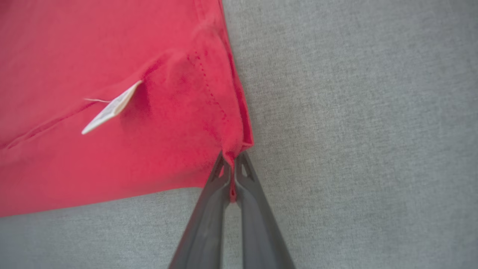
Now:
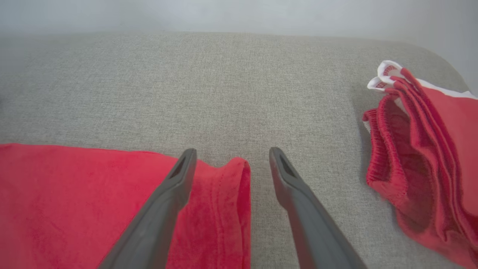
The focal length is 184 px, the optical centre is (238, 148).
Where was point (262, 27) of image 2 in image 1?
out of view
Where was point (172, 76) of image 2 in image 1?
out of view
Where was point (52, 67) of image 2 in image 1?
out of view
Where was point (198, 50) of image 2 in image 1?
out of view
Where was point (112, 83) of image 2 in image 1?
out of view
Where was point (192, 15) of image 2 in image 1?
out of view
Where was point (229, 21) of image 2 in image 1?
out of view
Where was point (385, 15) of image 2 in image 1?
out of view
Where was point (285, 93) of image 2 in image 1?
out of view
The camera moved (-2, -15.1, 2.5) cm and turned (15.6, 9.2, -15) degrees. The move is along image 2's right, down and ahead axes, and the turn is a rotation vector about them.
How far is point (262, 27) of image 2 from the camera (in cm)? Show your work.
Match in image 1: out of view, so can't triangulate
Estimated depth ≈ 37.7 cm
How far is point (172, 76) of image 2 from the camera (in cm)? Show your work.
Match in image 1: out of view, so can't triangulate
Estimated depth ≈ 20.3 cm
